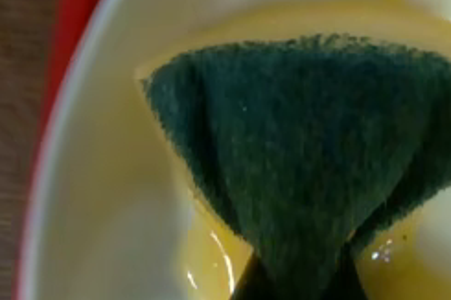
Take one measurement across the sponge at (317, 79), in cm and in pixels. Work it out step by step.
Real span ≈ 4.0 cm
Opposite edges: (266, 9), (412, 211)
Apparent span = √((412 - 266)² + (211 - 9)²) = 249 px
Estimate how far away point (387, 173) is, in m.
0.081
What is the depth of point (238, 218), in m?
0.079
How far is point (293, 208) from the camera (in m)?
0.076
